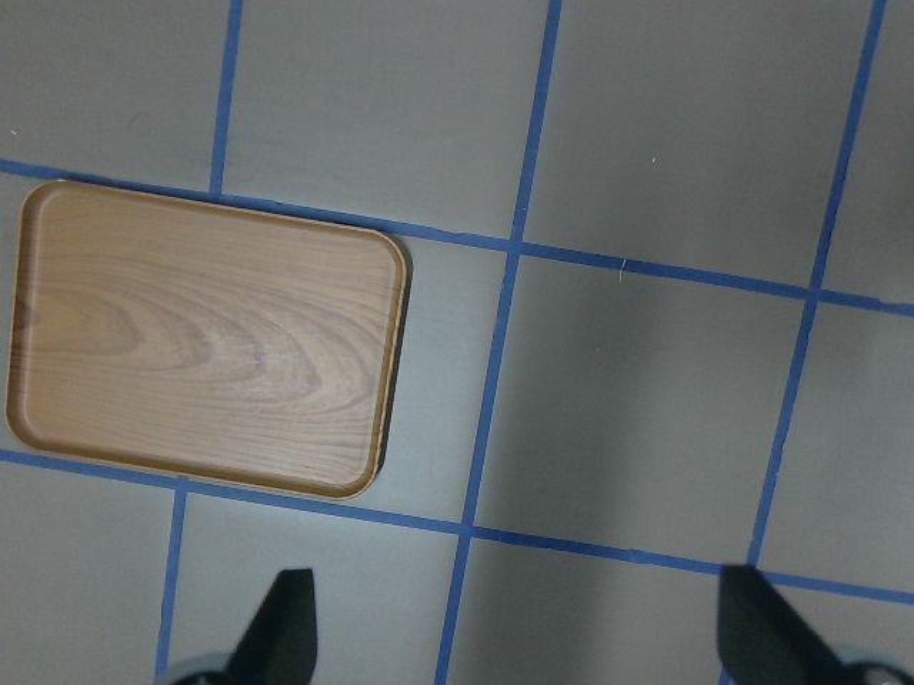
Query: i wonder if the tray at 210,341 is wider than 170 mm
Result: yes
